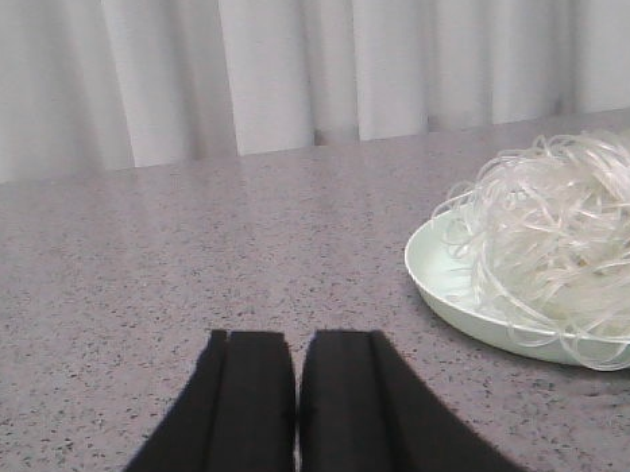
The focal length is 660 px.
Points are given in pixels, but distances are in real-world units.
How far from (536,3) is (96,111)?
0.48 m

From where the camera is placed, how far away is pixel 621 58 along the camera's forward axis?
0.68 metres

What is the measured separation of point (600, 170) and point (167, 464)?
273 mm

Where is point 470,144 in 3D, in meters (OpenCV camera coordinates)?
(0.149, -0.088, 0.639)

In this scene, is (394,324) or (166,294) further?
(166,294)

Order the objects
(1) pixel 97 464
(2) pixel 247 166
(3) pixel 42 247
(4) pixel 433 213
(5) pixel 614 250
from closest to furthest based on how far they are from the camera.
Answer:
(1) pixel 97 464, (5) pixel 614 250, (4) pixel 433 213, (3) pixel 42 247, (2) pixel 247 166

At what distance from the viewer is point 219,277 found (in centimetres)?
41.3

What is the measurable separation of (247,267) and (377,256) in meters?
0.08

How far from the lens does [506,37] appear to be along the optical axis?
26.24 inches

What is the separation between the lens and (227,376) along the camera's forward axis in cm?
9.9

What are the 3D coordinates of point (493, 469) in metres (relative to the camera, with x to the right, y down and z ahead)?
(0.020, 0.026, 0.075)

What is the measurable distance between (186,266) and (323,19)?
0.37 meters

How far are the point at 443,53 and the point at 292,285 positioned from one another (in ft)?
1.35

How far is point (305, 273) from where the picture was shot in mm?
403

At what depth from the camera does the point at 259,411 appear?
91 mm

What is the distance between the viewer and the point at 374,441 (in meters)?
0.09

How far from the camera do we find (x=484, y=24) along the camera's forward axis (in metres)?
0.67

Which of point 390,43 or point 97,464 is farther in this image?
point 390,43

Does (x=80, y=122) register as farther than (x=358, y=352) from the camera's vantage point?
Yes

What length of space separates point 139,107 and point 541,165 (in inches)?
19.42

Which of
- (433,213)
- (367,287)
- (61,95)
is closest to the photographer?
(367,287)

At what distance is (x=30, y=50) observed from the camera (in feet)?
2.27

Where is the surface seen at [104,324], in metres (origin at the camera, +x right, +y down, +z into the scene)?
(-0.118, 0.050, 0.371)
